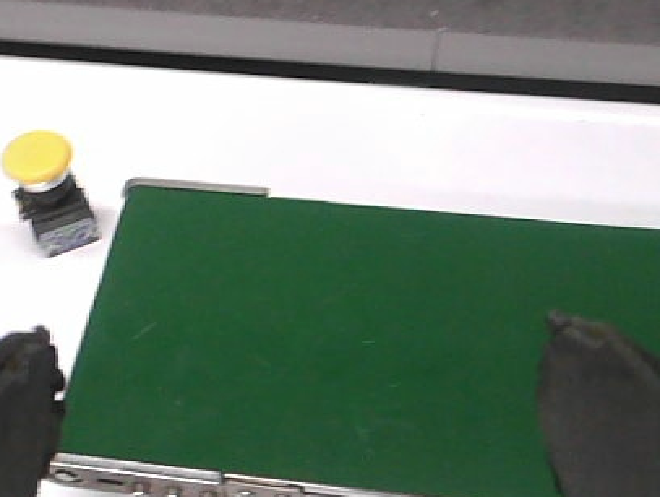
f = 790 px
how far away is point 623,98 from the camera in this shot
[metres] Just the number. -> 0.575
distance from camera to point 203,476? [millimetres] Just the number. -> 337
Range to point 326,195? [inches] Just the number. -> 20.1
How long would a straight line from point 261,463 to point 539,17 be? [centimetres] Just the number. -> 33.6
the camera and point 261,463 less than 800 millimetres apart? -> yes
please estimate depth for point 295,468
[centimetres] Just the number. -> 34.0
